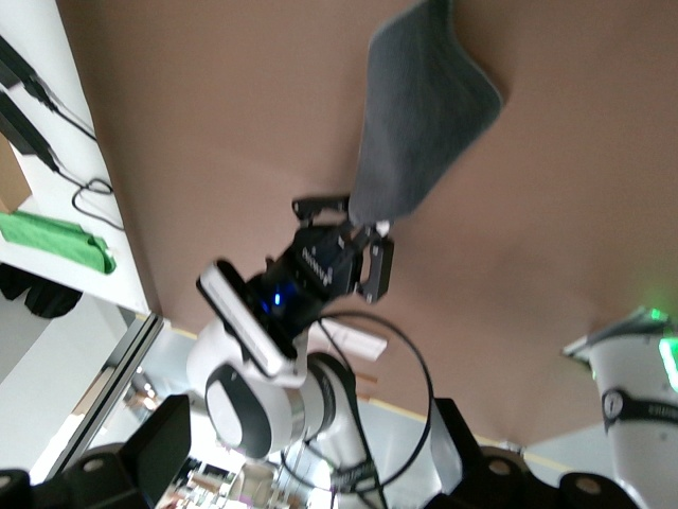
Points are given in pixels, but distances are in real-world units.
What distance separates the spot at pixel (x=627, y=177) from the spot at pixel (x=478, y=51)? Reply in plain English.
My estimate is 23.7 cm.
How far does the spot at pixel (x=627, y=177) lie from the point of view of this shot? Reply in plain English.
The camera is 48.0 cm from the spot at pixel (x=627, y=177).
Answer this for the image: the spot at pixel (x=478, y=51) closer to the camera than the spot at pixel (x=123, y=190)? Write 1 for yes and 0 for no.
1
